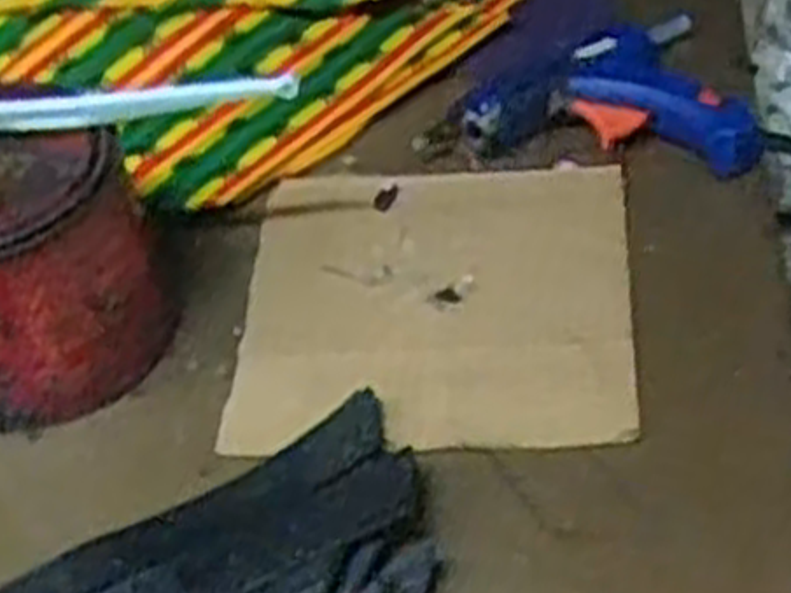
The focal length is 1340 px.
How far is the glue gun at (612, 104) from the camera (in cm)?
59.8
